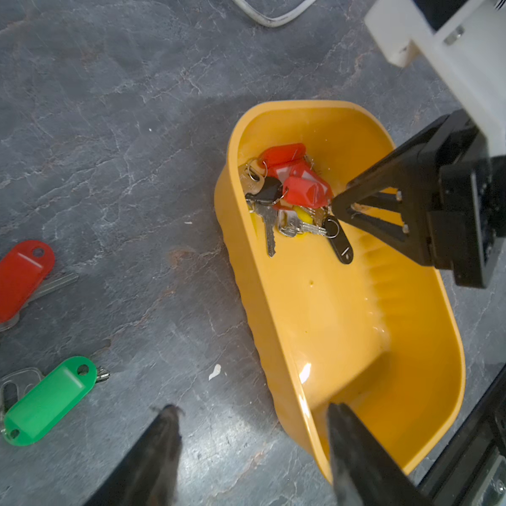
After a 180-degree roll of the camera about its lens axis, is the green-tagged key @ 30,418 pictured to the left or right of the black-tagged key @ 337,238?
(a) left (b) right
b

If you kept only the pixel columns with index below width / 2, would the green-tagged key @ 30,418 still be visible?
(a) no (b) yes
b

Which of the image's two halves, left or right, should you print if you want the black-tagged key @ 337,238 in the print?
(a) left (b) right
b

